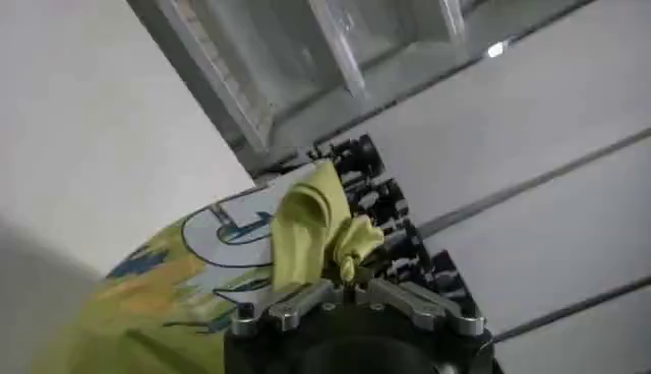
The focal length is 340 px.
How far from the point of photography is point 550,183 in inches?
79.11

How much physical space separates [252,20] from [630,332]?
11.572 ft

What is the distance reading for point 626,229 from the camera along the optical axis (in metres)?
2.249

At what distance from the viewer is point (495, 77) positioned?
64.86 inches

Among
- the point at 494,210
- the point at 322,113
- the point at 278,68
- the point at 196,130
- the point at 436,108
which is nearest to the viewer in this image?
the point at 196,130

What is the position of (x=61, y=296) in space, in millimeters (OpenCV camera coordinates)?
(-181, 72, 227)

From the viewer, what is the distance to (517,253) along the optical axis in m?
2.256

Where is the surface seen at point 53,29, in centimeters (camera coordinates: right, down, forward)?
(-27.3, -16.1, 33.3)

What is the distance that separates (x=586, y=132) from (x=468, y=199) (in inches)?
28.84

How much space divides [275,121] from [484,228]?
59.95 inches

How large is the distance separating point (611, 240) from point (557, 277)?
1.396 ft

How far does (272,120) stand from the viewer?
1336mm

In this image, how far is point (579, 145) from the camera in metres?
1.905

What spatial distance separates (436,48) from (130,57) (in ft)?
3.320

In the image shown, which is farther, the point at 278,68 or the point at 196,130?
the point at 278,68

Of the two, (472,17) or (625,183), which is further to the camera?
(625,183)

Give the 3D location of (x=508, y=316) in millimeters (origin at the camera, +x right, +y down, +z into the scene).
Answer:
(1402, 968, 2575)

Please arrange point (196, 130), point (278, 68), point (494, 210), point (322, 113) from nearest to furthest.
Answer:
1. point (196, 130)
2. point (322, 113)
3. point (278, 68)
4. point (494, 210)

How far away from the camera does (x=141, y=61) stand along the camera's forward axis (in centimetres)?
46.9

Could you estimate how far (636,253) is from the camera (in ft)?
7.771

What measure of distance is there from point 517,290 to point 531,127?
4.170 feet

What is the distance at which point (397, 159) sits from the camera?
1812mm
